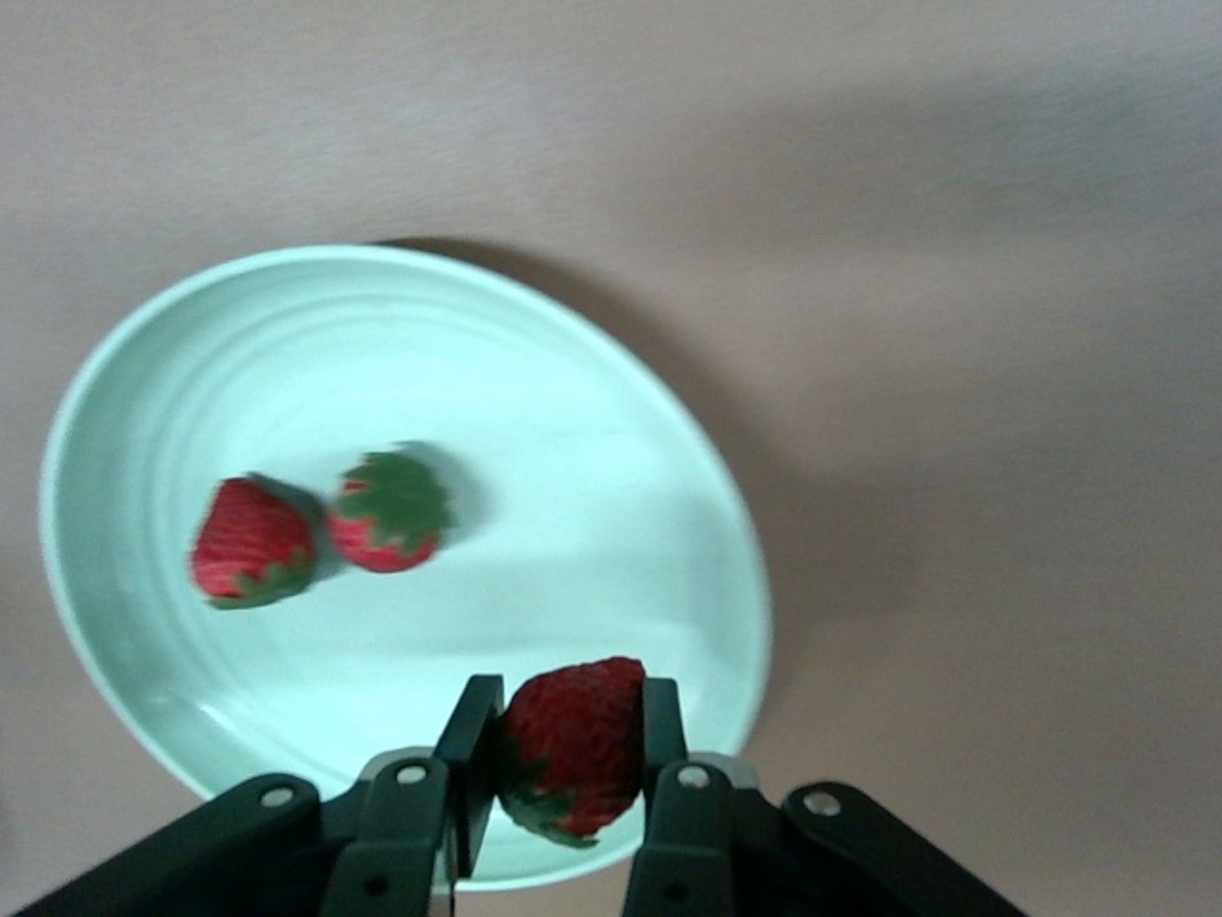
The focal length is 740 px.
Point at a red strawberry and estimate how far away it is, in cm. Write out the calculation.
Pixel: (569, 742)
Edges: (569, 845), (572, 667)
Size in pixels = √((572 - 569)² + (845 - 667)²) = 178 px
Actual size ≈ 3.2 cm
Distance from the camera = focal length · actual size / size in pixels = 740 · 3.2 / 178 = 13.3 cm
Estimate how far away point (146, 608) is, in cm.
21.8
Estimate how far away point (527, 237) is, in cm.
18.1
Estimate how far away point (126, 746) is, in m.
0.266
